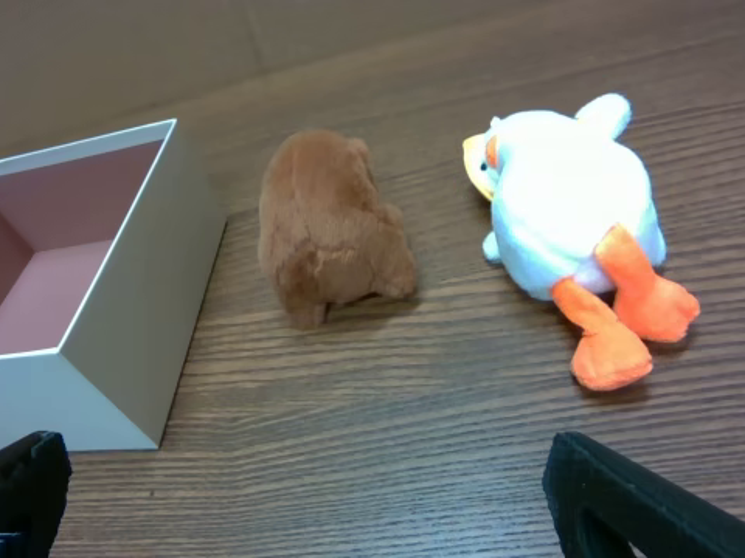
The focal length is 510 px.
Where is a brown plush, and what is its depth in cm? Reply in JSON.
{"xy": [328, 230], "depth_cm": 25.7}
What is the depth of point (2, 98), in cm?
62.1
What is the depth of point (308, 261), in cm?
26.4
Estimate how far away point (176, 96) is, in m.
0.62
